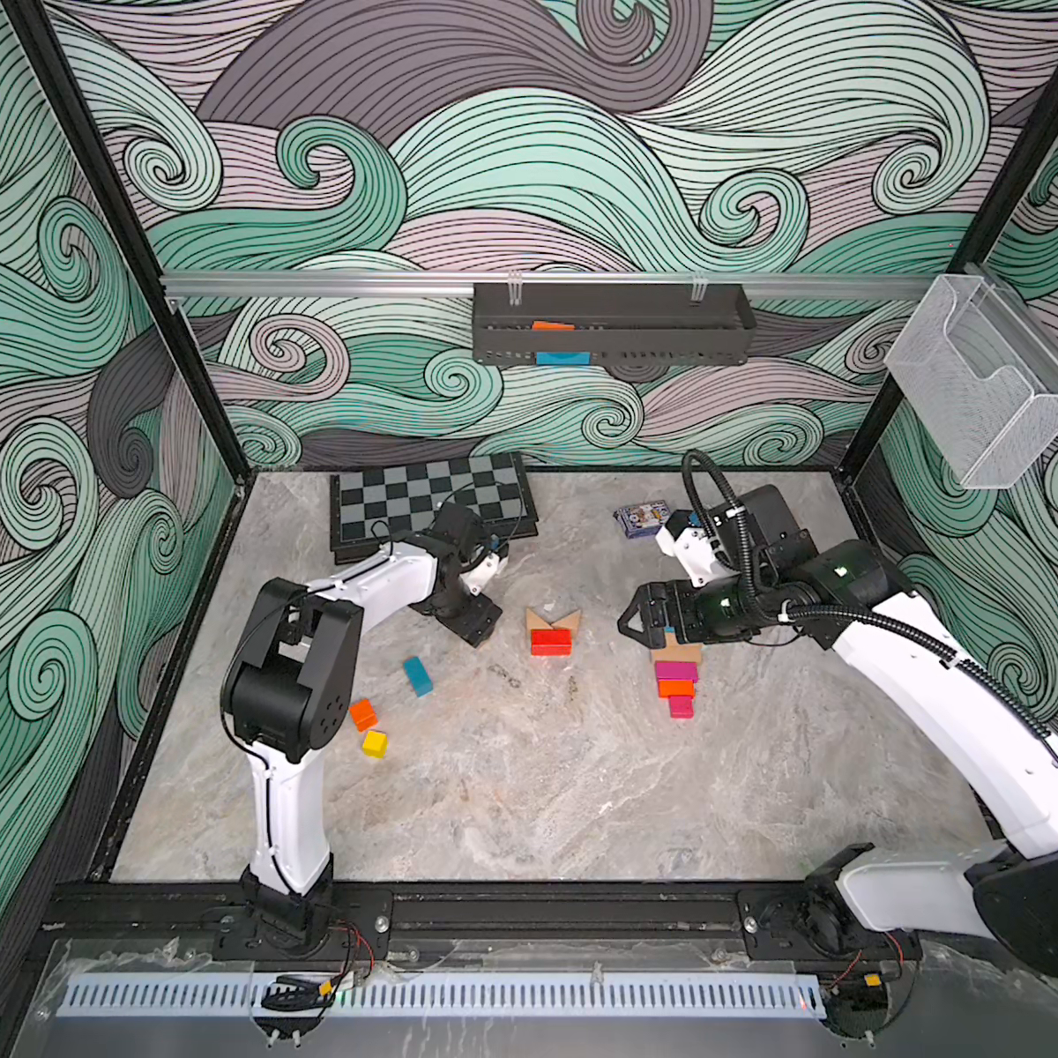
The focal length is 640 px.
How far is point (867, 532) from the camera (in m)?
1.206
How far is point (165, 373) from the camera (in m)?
1.030
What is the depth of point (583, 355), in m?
0.905
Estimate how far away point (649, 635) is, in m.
0.652
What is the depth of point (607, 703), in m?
0.936
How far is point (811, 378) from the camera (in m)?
1.132
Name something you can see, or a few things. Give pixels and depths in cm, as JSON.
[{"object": "teal small block", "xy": [421, 681], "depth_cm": 94.0}, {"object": "magenta rectangular block", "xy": [674, 669], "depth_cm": 95.7}, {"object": "red rectangular block", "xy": [544, 642], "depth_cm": 98.3}, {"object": "clear acrylic holder", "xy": [979, 380], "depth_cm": 79.5}]
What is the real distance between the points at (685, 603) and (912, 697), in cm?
22.0
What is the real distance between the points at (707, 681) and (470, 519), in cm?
43.6
